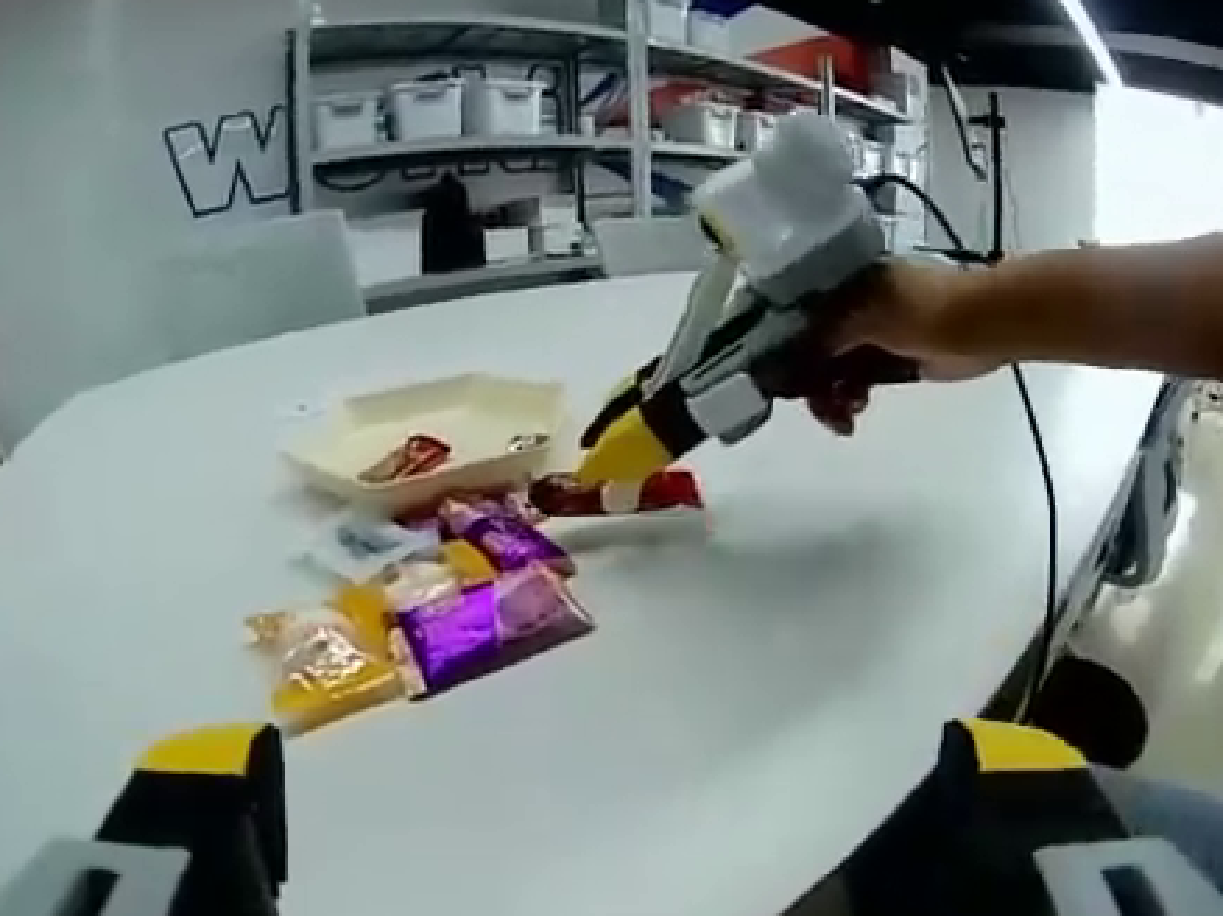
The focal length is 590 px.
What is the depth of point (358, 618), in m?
0.245
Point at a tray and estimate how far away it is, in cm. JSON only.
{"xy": [473, 414], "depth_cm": 49.7}
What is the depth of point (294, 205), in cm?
218.6
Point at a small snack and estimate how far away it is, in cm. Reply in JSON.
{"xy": [523, 612], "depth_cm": 24.4}
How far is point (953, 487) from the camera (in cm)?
36.1
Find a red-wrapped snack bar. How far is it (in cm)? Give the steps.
Location: (559, 498)
Opposite edges: (529, 497), (699, 489)
Size in pixels = sqrt((699 - 529)**2 + (497 - 489)**2) = 170 px
Actual size ~ 9.3 cm
Depth = focal length * actual size / size in pixels = 590 * 9.3 / 170 = 32.3 cm
